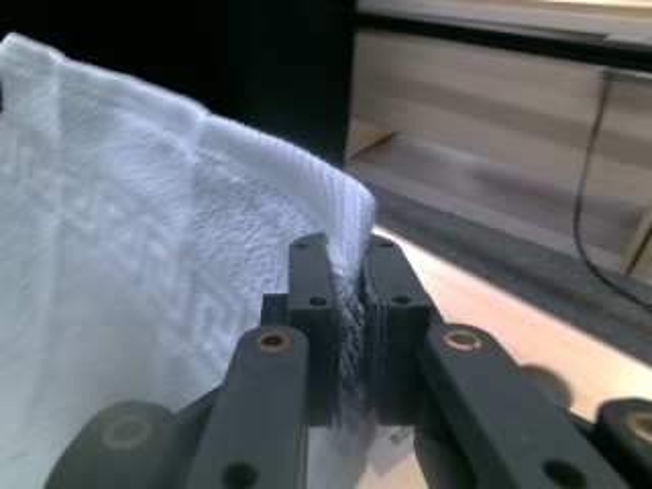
which one closer to camera, the spot at pixel column 7, row 157 or the spot at pixel column 632, row 196? Return JSON.
=> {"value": "spot at pixel column 7, row 157"}
what depth is the spot at pixel column 373, row 290 at
(in feet) Return JSON.
=> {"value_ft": 0.3}
Is the spot at pixel column 487, row 308 further back in the scene than the spot at pixel column 604, row 214? Return JSON.
=> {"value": false}
What's the range from the camera to the spot at pixel column 410, row 127 in feet? Return JSON.
=> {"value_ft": 5.6}
Give me the depth of the spot at pixel column 542, row 86. (in feet) Return JSON.
=> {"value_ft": 4.4}
